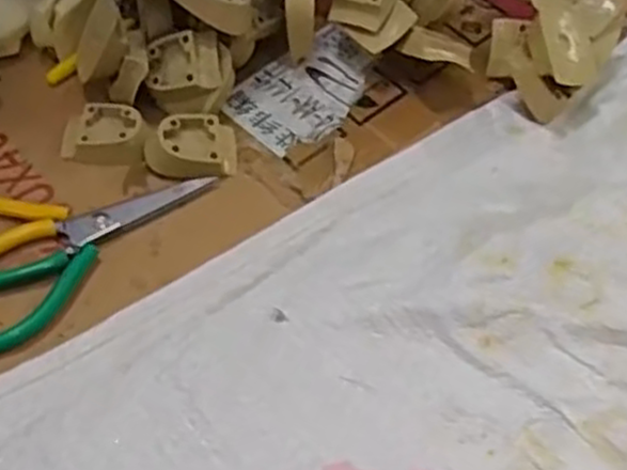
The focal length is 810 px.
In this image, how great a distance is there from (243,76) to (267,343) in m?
0.206

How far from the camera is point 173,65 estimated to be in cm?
52.9

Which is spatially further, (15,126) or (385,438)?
(15,126)

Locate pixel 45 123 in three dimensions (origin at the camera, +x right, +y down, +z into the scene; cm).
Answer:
(-17.7, -7.2, 52.3)

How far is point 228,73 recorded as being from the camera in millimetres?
529

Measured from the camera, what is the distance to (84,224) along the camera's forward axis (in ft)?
1.540

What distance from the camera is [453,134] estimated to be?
0.549 meters

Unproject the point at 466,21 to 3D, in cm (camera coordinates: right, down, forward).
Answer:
(10.9, -15.4, 60.6)

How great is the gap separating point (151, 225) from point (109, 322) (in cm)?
7.1

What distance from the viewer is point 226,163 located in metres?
0.507

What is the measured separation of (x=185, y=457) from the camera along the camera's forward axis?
1.315 ft

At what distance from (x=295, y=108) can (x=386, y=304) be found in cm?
16.0

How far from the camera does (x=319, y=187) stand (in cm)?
51.2

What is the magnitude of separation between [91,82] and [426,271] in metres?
0.251

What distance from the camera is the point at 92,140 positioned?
0.506 metres

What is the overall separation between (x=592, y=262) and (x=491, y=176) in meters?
0.090

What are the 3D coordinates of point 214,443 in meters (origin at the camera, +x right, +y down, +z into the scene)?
(-0.052, 0.108, 0.407)

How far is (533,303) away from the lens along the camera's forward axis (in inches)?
18.29

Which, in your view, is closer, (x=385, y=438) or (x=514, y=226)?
(x=385, y=438)

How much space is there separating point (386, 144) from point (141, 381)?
22.6 centimetres
